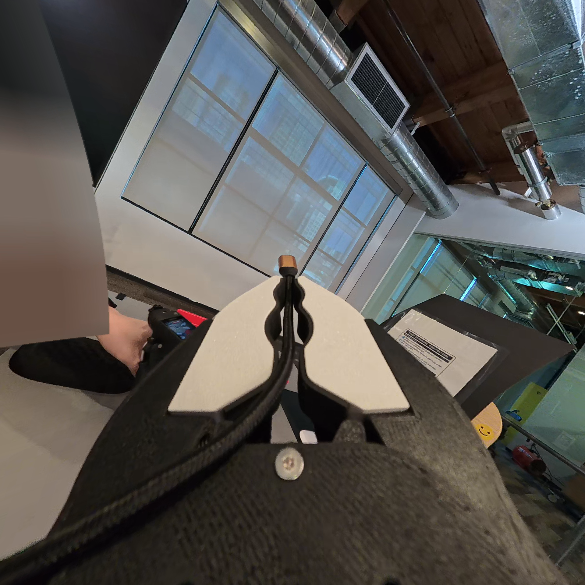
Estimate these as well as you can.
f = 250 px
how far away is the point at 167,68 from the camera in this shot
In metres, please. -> 2.257 m
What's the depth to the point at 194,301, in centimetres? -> 305.1 cm
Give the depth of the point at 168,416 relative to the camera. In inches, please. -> 2.5 in
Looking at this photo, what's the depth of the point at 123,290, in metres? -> 2.398 m
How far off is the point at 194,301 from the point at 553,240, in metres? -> 3.764 m
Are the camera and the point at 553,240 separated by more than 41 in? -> yep
